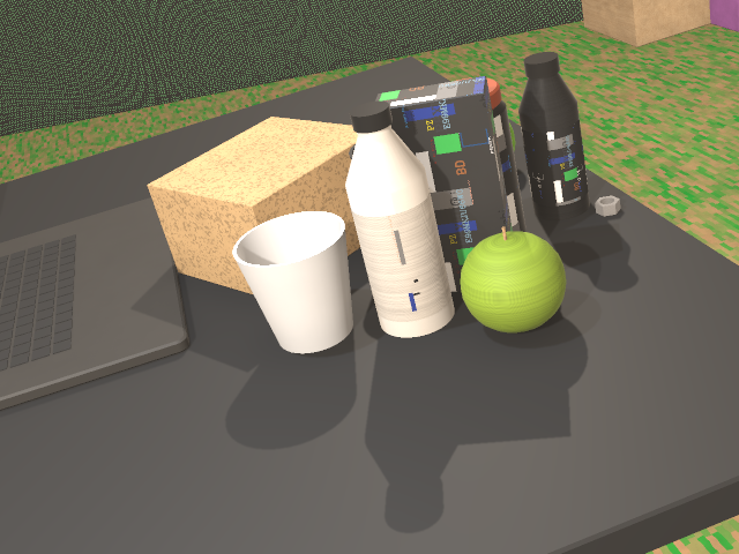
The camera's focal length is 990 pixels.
The camera's distance to the bottle seen at <552, 141> comes out to 34.1 inches.
The distance from the camera to the cup seen at <303, 285> is 29.8 inches.
From where the picture was taken, the nut seen at <607, 206> is about 34.8 inches away.
Between the spot at pixel <295, 344> and the spot at pixel <519, 456>, the more distant from the lens is the spot at pixel <295, 344>.
The segment joining the spot at pixel <433, 481> and the nut seen at <607, 206> has a length of 14.3 inches.
The range from the camera to the spot at pixel <433, 481> is 24.8 inches.
